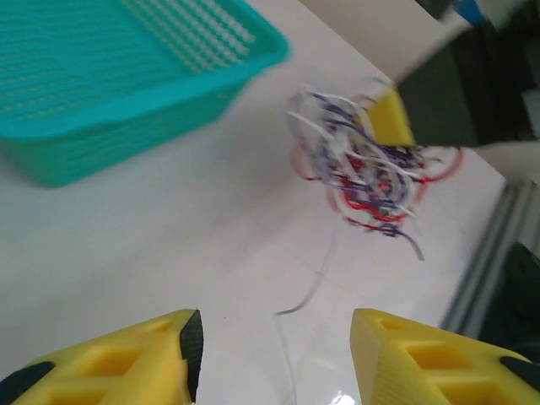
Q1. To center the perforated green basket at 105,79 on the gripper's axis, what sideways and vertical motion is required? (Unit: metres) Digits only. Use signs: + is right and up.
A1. -0.172, 0.039

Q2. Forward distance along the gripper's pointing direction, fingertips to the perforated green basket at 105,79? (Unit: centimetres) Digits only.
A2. 28.7

